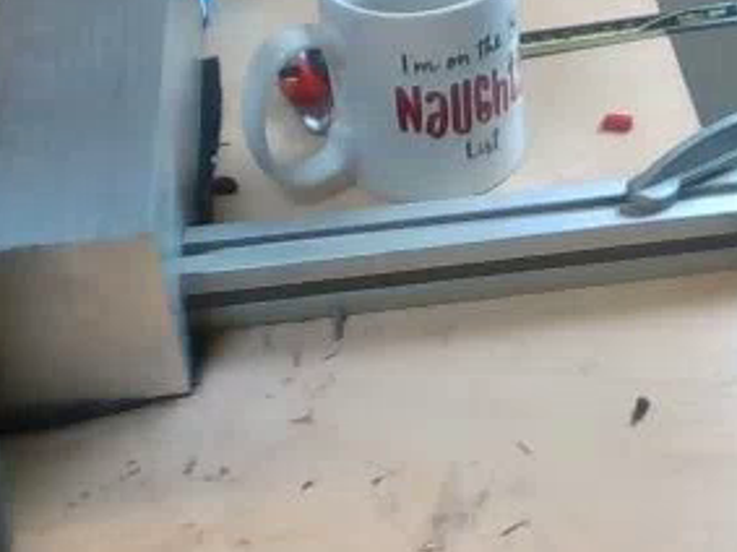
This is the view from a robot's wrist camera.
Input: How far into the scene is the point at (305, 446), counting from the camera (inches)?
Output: approx. 22.6 in
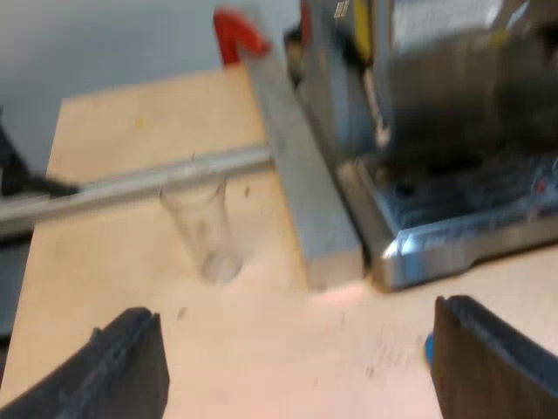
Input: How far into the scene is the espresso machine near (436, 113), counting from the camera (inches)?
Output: approx. 19.9 in
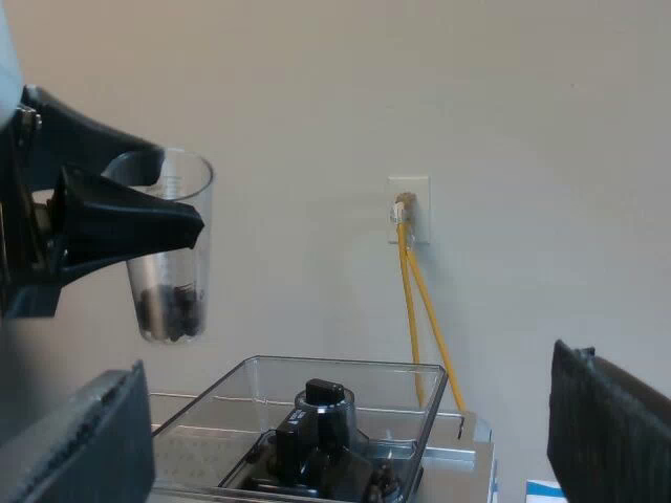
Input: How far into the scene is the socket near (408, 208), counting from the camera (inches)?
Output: approx. 44.6 in
